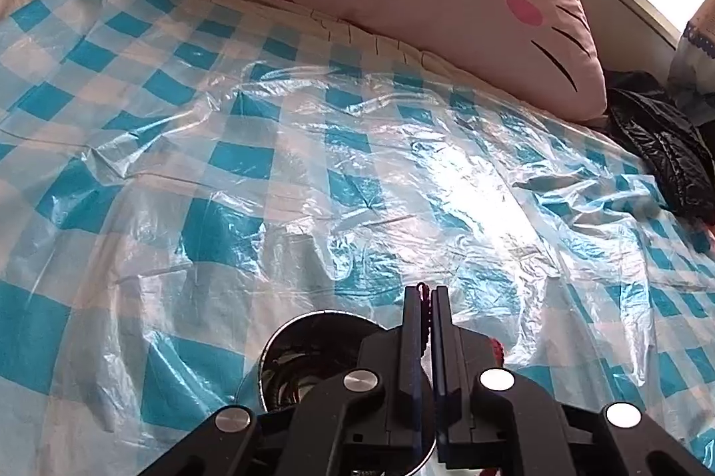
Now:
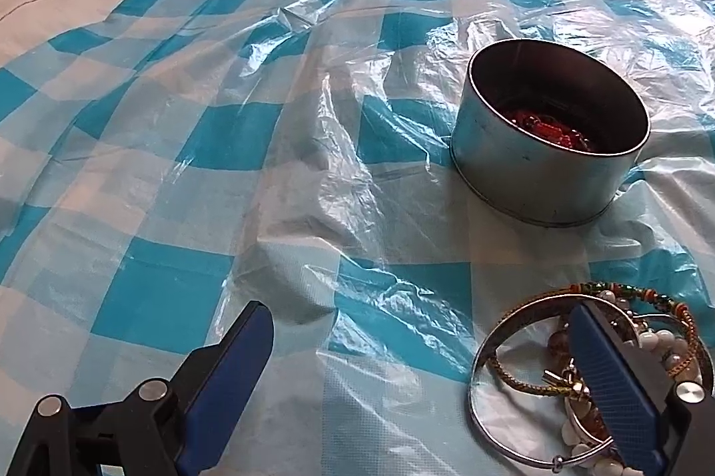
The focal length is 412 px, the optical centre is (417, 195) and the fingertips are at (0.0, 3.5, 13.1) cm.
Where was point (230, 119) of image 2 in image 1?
[18, 310]
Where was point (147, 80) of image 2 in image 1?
out of view
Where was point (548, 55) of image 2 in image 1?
[347, 326]
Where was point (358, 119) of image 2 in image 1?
[143, 365]
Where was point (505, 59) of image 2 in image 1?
[300, 332]
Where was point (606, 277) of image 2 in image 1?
out of view
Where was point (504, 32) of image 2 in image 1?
[313, 255]
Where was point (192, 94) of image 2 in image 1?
out of view
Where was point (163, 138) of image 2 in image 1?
out of view
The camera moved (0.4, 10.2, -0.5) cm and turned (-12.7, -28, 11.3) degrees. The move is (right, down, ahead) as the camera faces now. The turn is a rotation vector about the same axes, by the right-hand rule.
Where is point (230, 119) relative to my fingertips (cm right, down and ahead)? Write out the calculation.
Match in image 1: (18, 310)
Lens distortion: too large to triangulate
Depth ≈ 23.5 cm
Right of the camera ≈ -11.6 cm
Down from the camera ≈ -4.8 cm
Offset = (right, down, depth) - fingertips = (-11.6, -4.8, 23.5) - (0.0, 3.5, 13.1) = (-11.6, -8.3, 10.4) cm
Between the fingers? no
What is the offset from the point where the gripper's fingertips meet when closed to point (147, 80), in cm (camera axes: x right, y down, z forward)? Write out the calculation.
Match in image 1: out of view, so can't triangulate
Depth ≈ 22.3 cm
Right of the camera ≈ -18.0 cm
Down from the camera ≈ -7.7 cm
Offset = (right, down, depth) - fingertips = (-18.0, -7.7, 22.3) - (0.0, 3.5, 13.1) = (-18.0, -11.2, 9.2) cm
Between the fingers? no
